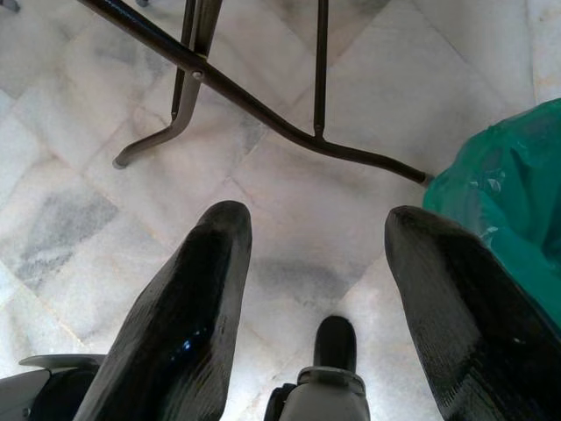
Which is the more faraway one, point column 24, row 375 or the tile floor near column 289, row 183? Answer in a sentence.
Comparing the tile floor near column 289, row 183 and point column 24, row 375, the more distant object is the tile floor near column 289, row 183.
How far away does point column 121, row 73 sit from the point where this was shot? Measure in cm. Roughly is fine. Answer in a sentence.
Point column 121, row 73 has a depth from the camera of 83 cm.
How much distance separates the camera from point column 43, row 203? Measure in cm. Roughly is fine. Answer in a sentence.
The z-distance from the camera to point column 43, row 203 is 78 cm.
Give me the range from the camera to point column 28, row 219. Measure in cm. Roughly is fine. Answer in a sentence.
The estimated depth of point column 28, row 219 from the camera is 78 cm.
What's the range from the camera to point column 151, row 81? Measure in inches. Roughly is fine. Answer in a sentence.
From the viewpoint of this photo, point column 151, row 81 is 32 in away.
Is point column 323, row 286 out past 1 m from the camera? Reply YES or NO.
NO
